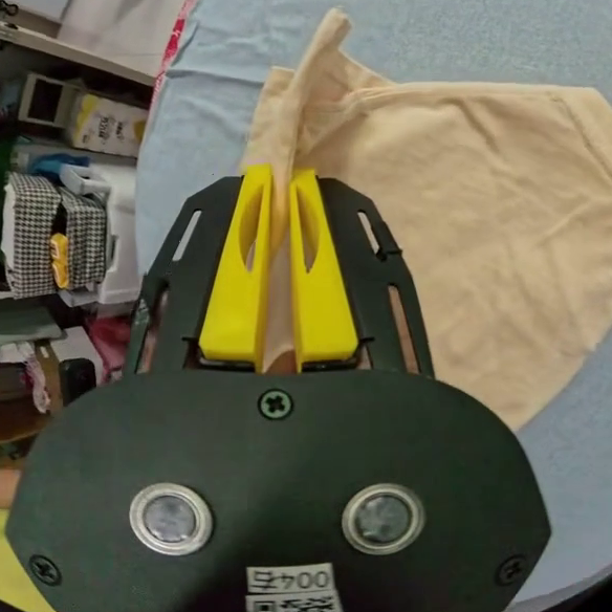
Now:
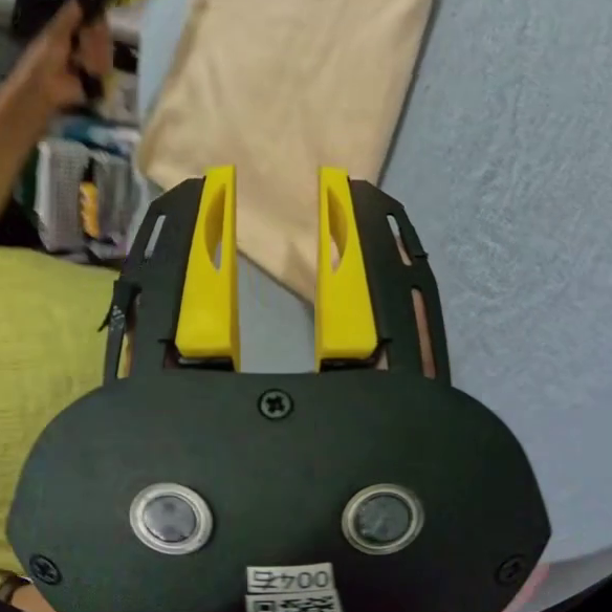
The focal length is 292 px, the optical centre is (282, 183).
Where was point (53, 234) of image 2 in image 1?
[20, 281]
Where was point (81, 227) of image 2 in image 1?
[50, 277]
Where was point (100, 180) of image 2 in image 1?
[70, 230]
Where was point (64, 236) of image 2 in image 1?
[31, 284]
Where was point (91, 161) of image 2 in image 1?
[61, 208]
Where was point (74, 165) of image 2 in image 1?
[44, 209]
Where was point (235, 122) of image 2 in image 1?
hidden
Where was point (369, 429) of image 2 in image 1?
on the gripper
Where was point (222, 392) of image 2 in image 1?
on the gripper
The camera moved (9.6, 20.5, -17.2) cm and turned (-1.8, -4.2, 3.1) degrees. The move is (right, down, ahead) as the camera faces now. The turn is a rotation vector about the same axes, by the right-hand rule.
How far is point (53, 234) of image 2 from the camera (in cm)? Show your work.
Same point in image 1: (20, 281)
Lens distortion: too large to triangulate
Estimated depth ≈ 114.6 cm
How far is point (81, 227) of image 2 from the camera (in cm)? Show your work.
Same point in image 1: (50, 277)
Lens distortion: too large to triangulate
Estimated depth ≈ 124.4 cm
